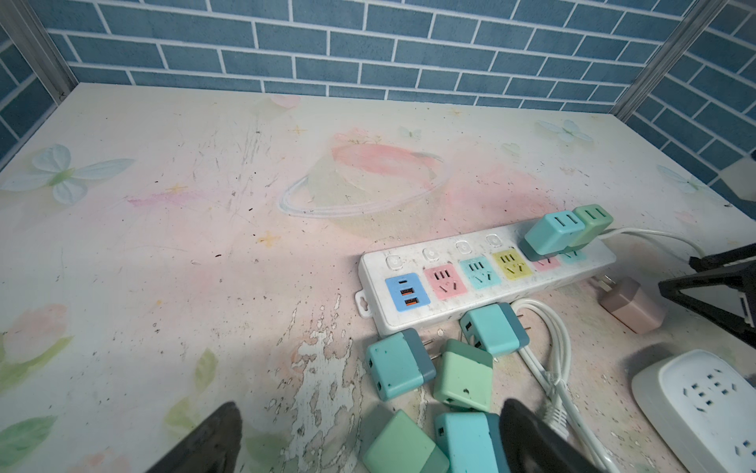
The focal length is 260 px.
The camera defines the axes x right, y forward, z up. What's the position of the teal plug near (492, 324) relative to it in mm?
(117, 247, -58)
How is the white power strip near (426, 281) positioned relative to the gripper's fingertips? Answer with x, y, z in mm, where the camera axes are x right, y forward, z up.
(59, 166, 29)
